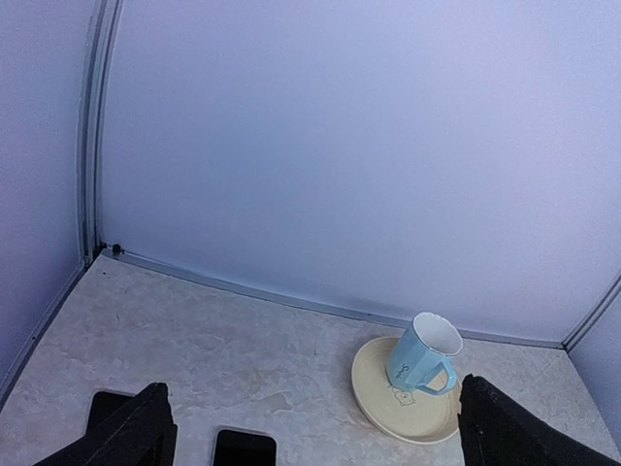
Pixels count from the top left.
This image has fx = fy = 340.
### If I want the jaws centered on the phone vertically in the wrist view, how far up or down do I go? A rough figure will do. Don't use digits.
down by two hundred seventy-five millimetres

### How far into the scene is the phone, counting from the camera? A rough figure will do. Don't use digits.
three hundred twenty-nine millimetres

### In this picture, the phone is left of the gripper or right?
left

